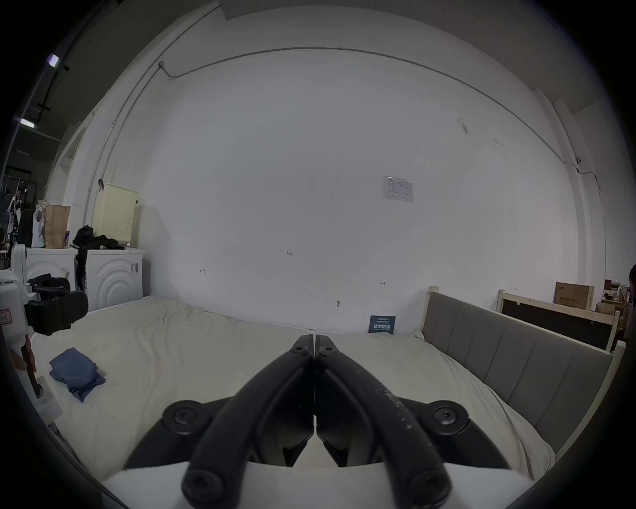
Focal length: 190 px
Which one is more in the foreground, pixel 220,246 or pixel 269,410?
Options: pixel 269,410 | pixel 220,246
pixel 269,410
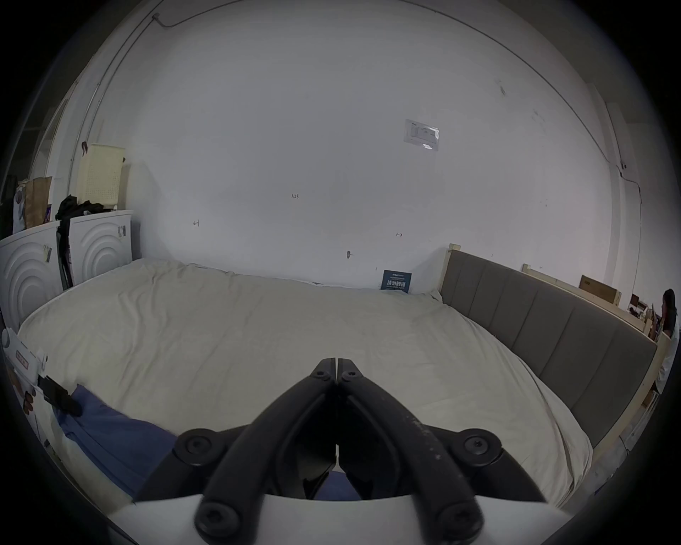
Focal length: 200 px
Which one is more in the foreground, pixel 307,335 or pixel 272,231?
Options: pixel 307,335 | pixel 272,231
pixel 307,335
